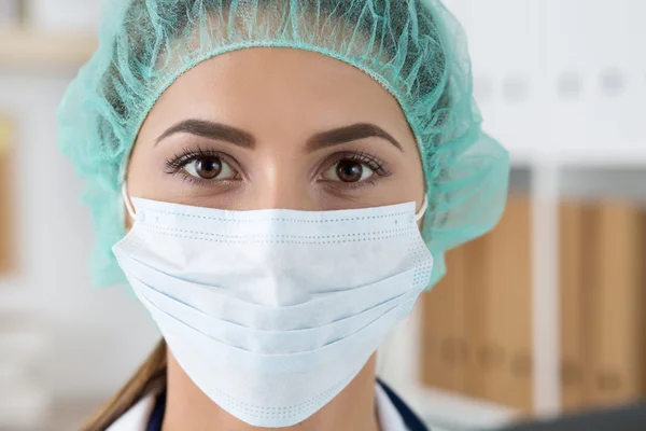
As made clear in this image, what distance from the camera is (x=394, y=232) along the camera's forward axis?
96 cm

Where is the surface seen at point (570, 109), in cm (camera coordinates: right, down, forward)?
(79, -34, 246)

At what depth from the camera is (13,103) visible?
11.1 feet

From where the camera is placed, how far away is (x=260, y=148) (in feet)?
2.89

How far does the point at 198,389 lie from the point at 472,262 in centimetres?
186

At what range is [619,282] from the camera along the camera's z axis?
2.30m

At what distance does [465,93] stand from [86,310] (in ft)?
9.19

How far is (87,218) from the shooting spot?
3.43m

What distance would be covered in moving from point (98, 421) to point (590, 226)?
173 centimetres

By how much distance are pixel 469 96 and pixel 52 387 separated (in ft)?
9.60

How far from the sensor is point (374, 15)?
962 mm

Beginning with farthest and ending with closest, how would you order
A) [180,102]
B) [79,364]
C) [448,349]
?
[79,364] > [448,349] > [180,102]

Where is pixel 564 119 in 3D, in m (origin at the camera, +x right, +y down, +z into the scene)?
(0.77, -0.31, 2.47)

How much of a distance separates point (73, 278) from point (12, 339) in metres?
0.53

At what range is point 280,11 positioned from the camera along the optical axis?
3.05ft

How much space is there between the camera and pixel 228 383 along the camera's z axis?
36.2 inches

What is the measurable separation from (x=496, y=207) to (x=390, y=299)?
273 millimetres

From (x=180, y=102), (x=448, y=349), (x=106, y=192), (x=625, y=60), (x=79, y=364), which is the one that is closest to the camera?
(x=180, y=102)

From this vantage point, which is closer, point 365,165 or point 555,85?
point 365,165

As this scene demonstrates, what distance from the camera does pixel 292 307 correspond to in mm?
889

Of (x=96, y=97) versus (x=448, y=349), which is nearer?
(x=96, y=97)

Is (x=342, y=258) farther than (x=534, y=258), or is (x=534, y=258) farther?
(x=534, y=258)

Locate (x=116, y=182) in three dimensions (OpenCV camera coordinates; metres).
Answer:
(-0.28, -0.04, 1.06)
